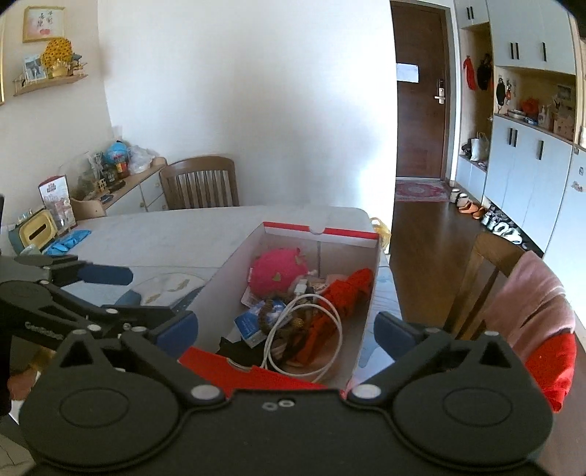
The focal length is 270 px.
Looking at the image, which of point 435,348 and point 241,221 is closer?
point 435,348

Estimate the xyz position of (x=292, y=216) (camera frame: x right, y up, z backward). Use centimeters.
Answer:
(0.7, 7.8, -69.9)

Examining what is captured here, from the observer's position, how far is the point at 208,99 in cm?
114.0

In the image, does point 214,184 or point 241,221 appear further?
point 214,184

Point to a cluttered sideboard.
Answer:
(121, 182)

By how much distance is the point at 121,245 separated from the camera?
64.7 cm

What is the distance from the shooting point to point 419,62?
2.124 meters

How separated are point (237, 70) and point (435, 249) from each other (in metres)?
1.648

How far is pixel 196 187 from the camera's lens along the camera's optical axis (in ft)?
4.585

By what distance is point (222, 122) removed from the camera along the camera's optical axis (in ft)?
3.971

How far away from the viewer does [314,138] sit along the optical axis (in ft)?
4.068

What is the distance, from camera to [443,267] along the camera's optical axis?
1.553 metres

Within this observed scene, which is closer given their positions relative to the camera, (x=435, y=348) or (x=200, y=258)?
(x=435, y=348)

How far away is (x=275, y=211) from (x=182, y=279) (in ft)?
1.041

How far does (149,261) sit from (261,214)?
310 millimetres

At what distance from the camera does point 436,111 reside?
2.408 metres

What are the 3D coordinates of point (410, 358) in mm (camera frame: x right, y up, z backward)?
(35, -33, -69)

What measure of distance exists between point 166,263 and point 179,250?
0.050 metres
